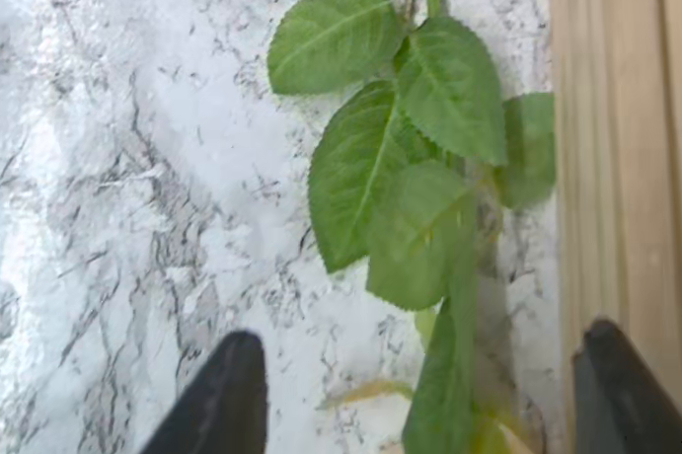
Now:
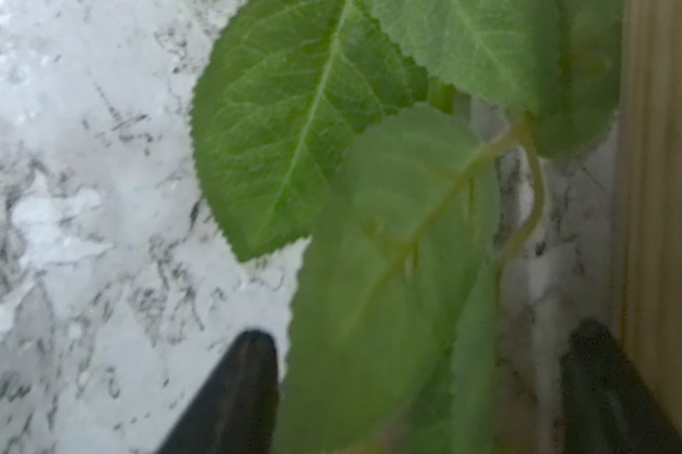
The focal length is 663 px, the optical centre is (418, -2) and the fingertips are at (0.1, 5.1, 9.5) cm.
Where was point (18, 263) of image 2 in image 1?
[201, 269]
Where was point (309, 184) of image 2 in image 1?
[370, 217]
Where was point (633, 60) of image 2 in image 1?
[559, 150]
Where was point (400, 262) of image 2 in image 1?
[422, 235]
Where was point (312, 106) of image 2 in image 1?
[373, 168]
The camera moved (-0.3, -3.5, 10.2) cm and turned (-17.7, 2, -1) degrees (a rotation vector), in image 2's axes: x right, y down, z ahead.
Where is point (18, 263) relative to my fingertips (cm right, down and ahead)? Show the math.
Match in image 1: (201, 269)
Lens distortion: small
Without the rotation = (201, 269) rotated by (17.7, -2, 1) degrees = (189, 49)
Disparity in y = 49 - 263 = -214 px
Pixels from centre = 49 - (-2) = 51 px
Depth = (focal length * move down - pixels from centre * move ahead) / disparity = (663 * (-3.5) - 51 * 10.2) / (-214) = (-2320.5 - 520.2) / (-214) = -2840.7 / (-214) = 13.3 cm
Right of the camera: about -8.0 cm
Down from the camera: about 5.0 cm
Offset = (right, down, depth) - fingertips = (-8.0, 5.0, 13.3) - (0.1, 5.1, 9.5) = (-8.1, -0.1, 3.8) cm
Would closing now pinch that exact spot? no
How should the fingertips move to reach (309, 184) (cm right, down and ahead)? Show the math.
Match in image 1: (370, 217)
Lens distortion: small
Without the rotation = (370, 217) rotated by (17.7, -2, 1) degrees = (348, 4)
Disparity in y = 4 - 184 = -180 px
Pixels from centre = 4 - (-2) = 6 px
Depth = (focal length * move down - pixels from centre * move ahead) / disparity = (663 * (-3.5) - 6 * 10.2) / (-180) = (-2320.5 - 61.2) / (-180) = -2381.7 / (-180) = 13.2 cm
Right of the camera: about -2.2 cm
Down from the camera: about 3.5 cm
Offset = (right, down, depth) - fingertips = (-2.2, 3.5, 13.2) - (0.1, 5.1, 9.5) = (-2.3, -1.6, 3.7) cm
Would closing now pinch that exact spot? no
